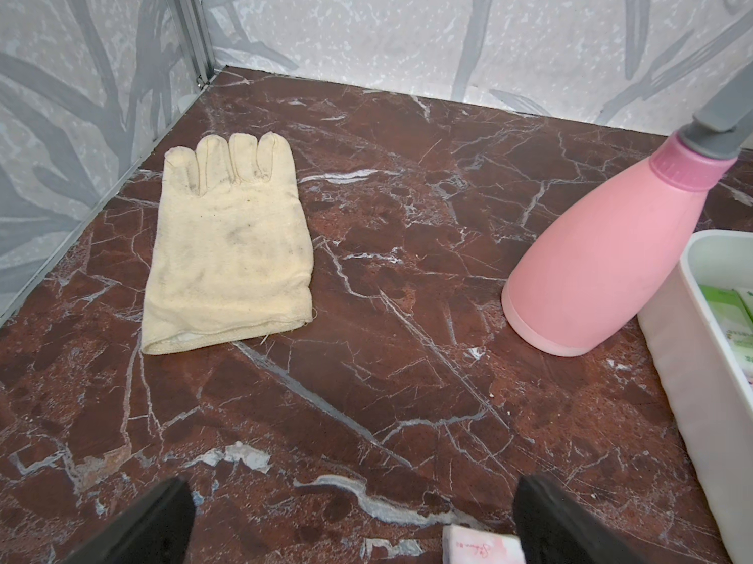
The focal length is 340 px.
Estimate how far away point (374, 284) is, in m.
0.303
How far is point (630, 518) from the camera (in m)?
0.215
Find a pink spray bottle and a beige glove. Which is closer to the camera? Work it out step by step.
Pink spray bottle: pixel (588, 274), depth ≈ 21.4 cm
Beige glove: pixel (228, 289), depth ≈ 28.5 cm
Depths: 21.4 < 28.5
Answer: pink spray bottle
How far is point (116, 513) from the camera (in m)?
0.206
